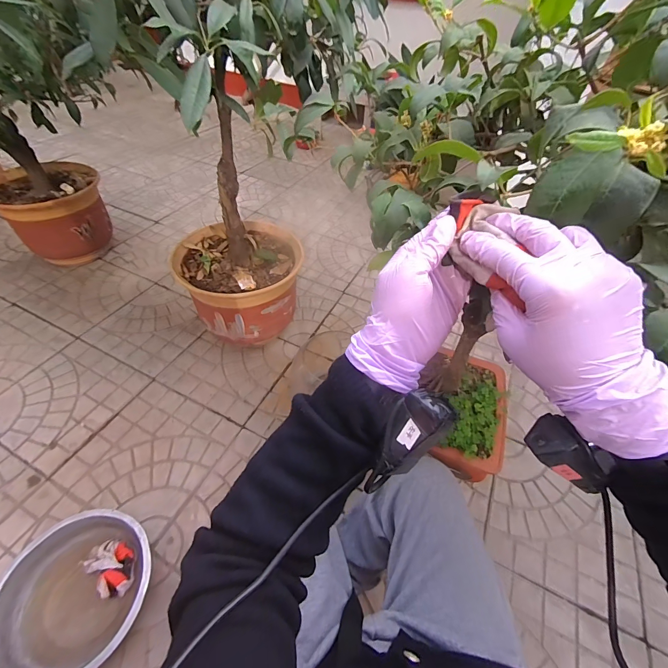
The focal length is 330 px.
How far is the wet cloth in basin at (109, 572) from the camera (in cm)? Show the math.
Opposite edges: (107, 540), (107, 599)
Real size: about 16.2 cm
Apparent size = 599 - 540 = 59 px
Depth = focal length * real size / apparent size = 330 * 16.2 / 59 = 90.6 cm
